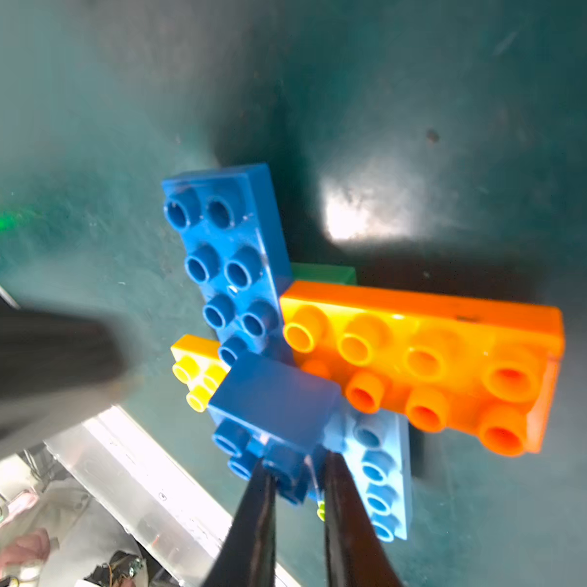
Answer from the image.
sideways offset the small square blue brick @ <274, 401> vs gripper Left: 4 mm
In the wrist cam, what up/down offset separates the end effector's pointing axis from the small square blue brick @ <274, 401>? Up: 25 mm
